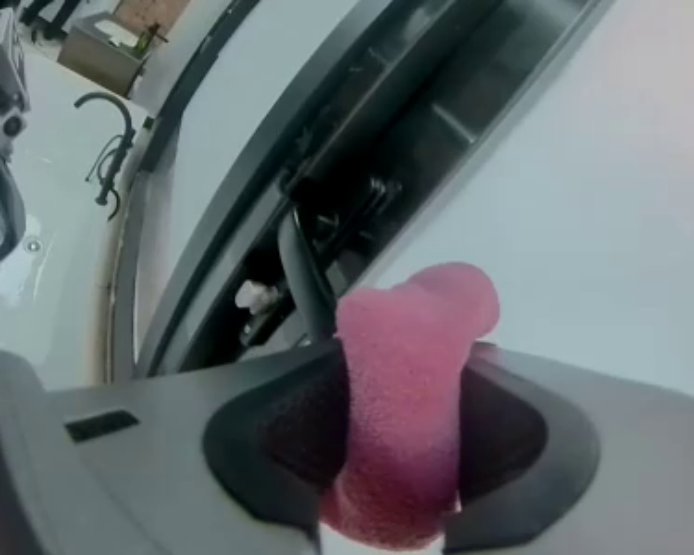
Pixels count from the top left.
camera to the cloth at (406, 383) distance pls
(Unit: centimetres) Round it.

Around 9 centimetres.

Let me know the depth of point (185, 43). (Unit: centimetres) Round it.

That's 160 centimetres.

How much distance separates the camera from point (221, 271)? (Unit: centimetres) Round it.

Roughly 26 centimetres.

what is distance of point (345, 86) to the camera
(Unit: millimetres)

Close to 180 millimetres.

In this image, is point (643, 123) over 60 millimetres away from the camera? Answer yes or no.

Yes.

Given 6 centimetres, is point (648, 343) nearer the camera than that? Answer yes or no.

No.

